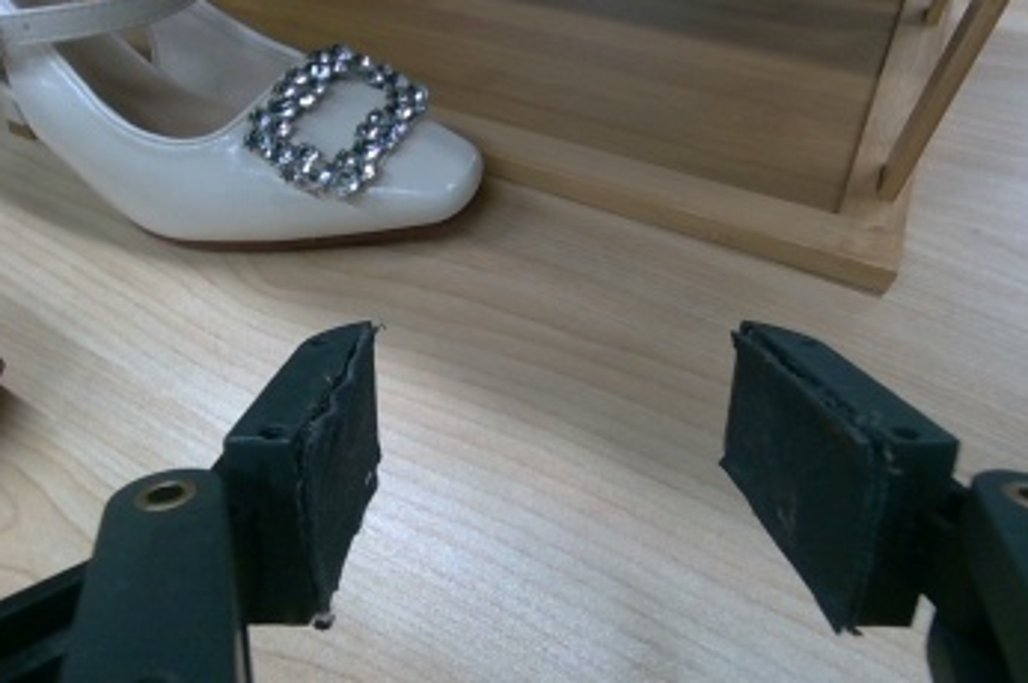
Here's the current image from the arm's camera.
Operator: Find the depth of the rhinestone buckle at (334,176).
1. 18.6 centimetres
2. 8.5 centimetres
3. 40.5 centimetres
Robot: 1
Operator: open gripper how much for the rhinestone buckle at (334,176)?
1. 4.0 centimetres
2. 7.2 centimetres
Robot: 1
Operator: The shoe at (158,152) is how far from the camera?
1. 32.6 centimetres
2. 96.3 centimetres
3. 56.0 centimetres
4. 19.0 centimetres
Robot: 4
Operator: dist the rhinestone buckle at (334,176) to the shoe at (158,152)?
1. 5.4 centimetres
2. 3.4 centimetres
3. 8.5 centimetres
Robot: 1
